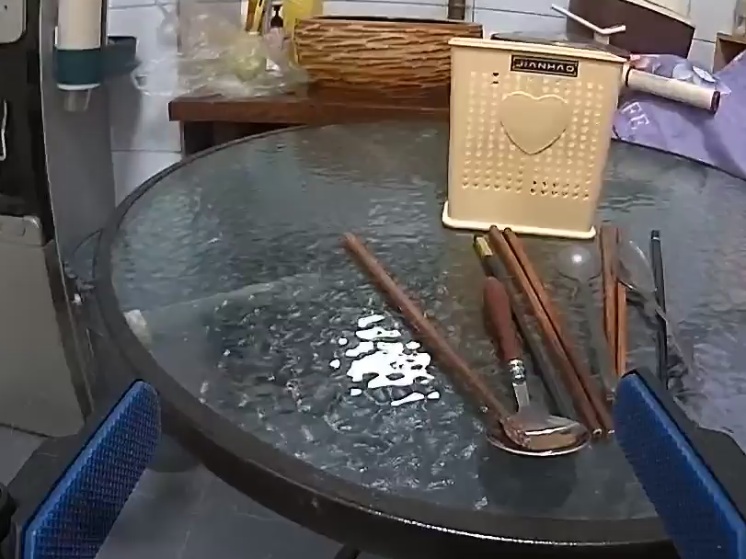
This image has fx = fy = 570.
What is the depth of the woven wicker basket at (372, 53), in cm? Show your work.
True span ≈ 13.3 cm
Opposite edges: (386, 91), (389, 19)
Span in pixels = √((389 - 386)² + (91 - 19)²) = 72 px
Distance from the camera = focal length × true span / span in pixels = 570 × 13.3 / 72 = 105.3 cm
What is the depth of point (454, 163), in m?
0.461
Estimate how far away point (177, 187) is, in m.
0.554
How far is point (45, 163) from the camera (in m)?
0.836
